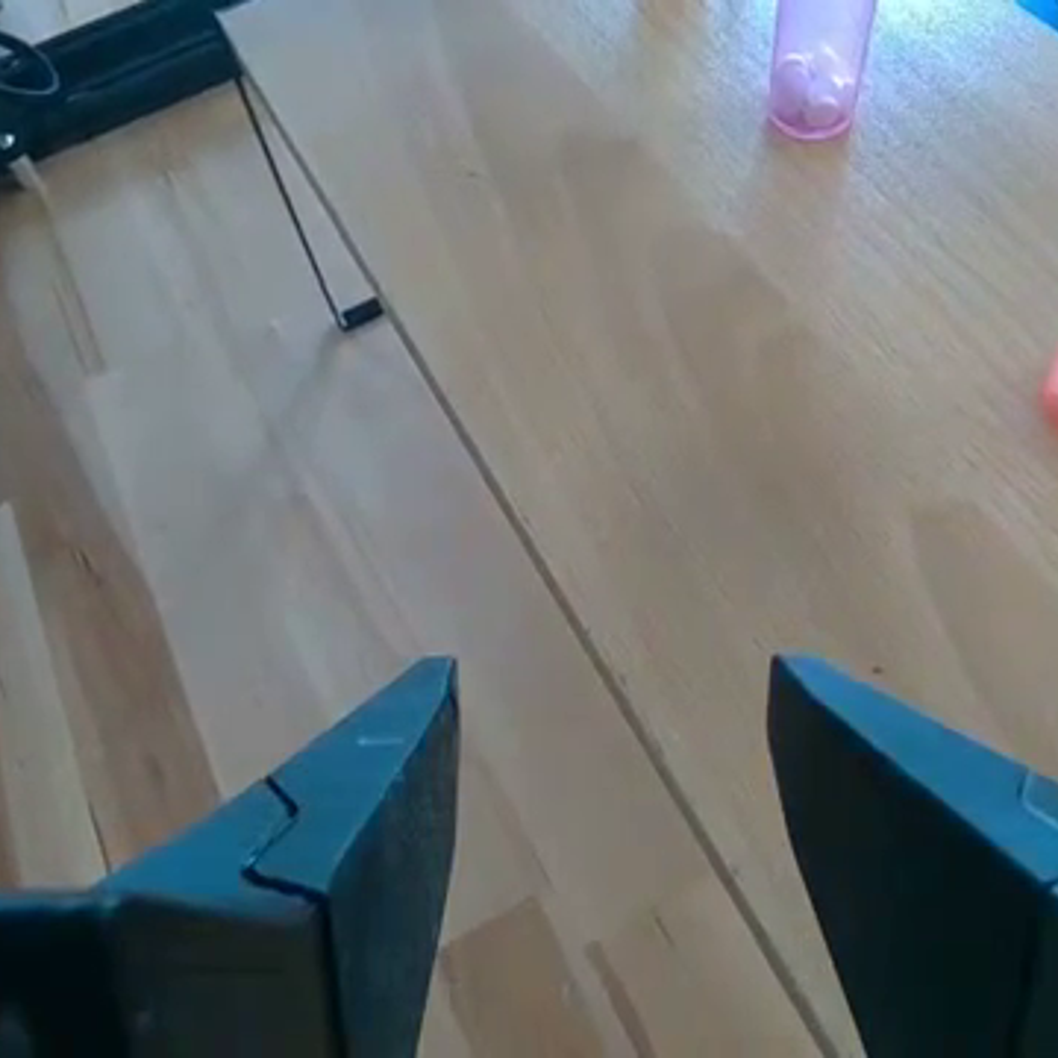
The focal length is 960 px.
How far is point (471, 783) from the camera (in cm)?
32.1
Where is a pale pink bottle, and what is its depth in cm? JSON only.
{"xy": [803, 60], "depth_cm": 23.3}
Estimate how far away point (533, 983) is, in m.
0.29
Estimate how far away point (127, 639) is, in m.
0.36
